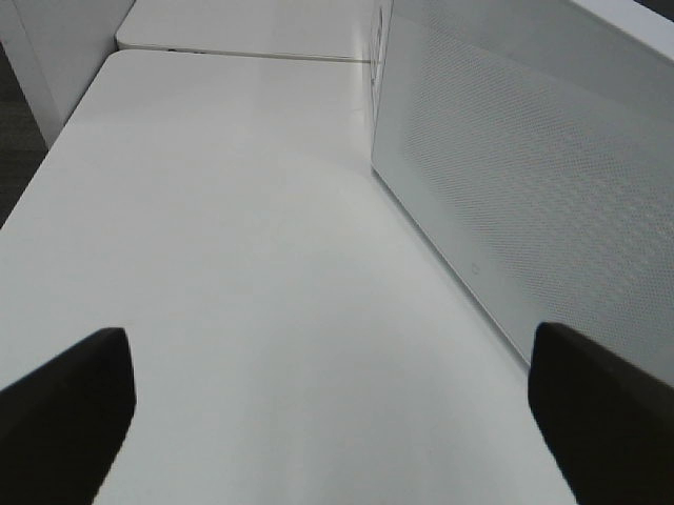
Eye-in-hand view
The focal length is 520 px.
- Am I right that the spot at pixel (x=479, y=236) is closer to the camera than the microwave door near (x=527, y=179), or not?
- no
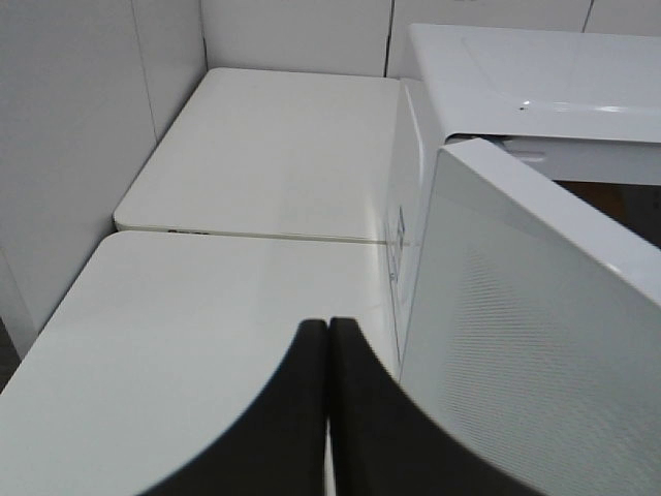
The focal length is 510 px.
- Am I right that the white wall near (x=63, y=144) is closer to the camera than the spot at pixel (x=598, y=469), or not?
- no
